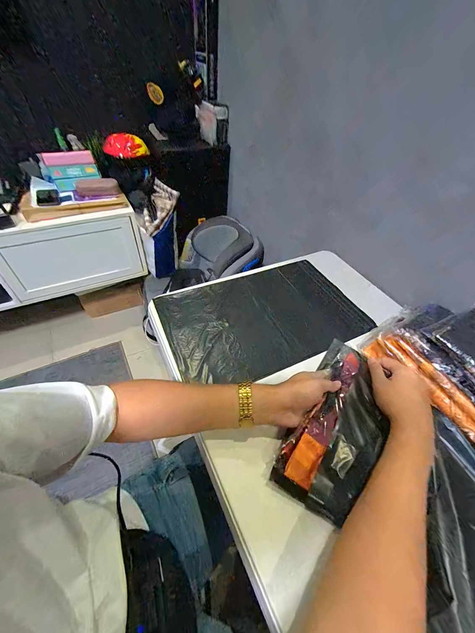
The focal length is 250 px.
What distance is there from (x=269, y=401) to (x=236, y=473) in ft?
0.393

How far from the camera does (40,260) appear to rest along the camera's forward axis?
1.060 meters

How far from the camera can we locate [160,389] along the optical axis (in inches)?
14.76

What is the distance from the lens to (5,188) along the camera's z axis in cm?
106.4

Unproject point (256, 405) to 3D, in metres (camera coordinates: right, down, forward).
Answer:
(0.028, 0.135, 0.379)

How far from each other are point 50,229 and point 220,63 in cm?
94.5

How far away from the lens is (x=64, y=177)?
106.4cm

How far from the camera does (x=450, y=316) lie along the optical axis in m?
0.515

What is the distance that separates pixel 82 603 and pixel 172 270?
1309 millimetres

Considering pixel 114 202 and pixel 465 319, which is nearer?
pixel 465 319

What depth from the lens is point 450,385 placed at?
0.434m

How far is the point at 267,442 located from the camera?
408mm

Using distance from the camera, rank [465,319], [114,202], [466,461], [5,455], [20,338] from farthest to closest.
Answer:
[20,338], [114,202], [465,319], [466,461], [5,455]

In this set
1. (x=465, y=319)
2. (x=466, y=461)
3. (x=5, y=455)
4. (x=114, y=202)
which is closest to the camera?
(x=5, y=455)

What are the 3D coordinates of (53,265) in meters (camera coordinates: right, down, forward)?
(-0.807, -0.222, 1.099)

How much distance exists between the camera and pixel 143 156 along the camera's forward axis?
3.830 feet

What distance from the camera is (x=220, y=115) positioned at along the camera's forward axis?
3.722 feet

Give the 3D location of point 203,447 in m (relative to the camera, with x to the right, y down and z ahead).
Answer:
(-0.053, 0.207, 0.394)

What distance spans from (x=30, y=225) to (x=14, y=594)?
1160mm

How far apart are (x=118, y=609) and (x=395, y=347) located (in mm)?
562

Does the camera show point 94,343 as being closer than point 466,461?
No

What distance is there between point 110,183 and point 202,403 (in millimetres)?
1092

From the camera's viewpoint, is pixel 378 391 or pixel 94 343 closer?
pixel 378 391
